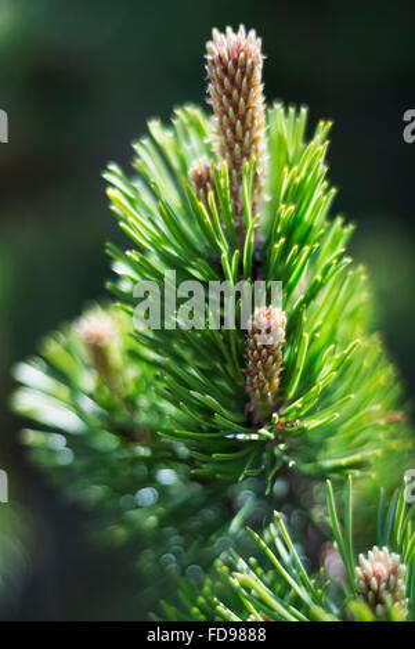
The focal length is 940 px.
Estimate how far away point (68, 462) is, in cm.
25.6
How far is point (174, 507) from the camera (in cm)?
24.3
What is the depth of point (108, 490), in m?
0.252
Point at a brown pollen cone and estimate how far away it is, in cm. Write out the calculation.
Location: (237, 111)
Edges: (228, 28), (242, 241)
Apparent size = sqrt((242 - 228)**2 + (241 - 28)**2) = 213 px
True size ~ 4.7 cm
Depth = focal length * true size / apparent size = 940 * 4.7 / 213 = 20.7 cm
